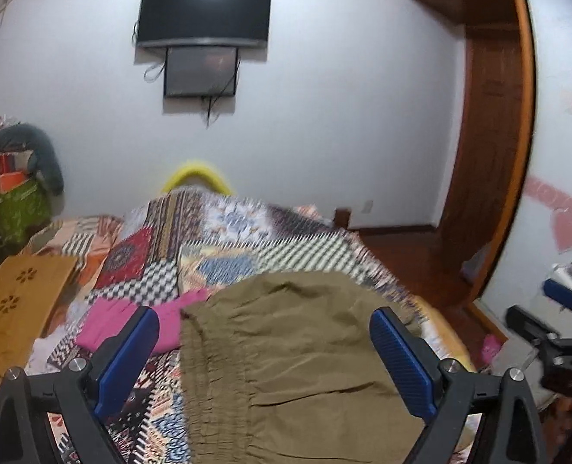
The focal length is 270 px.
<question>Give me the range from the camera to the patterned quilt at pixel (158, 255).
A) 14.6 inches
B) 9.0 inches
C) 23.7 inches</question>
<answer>C</answer>
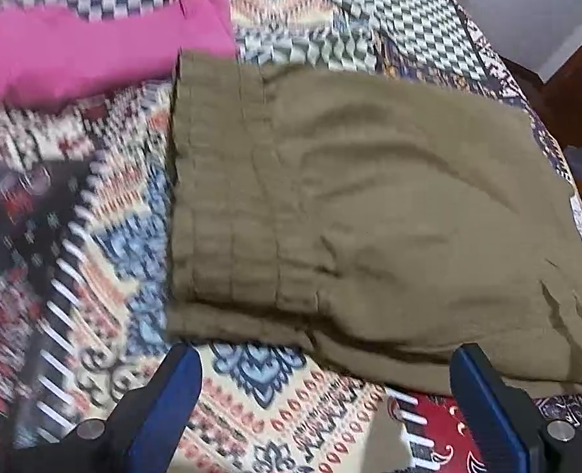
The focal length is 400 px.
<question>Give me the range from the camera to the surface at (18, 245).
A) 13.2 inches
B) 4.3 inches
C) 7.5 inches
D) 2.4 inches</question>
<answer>C</answer>
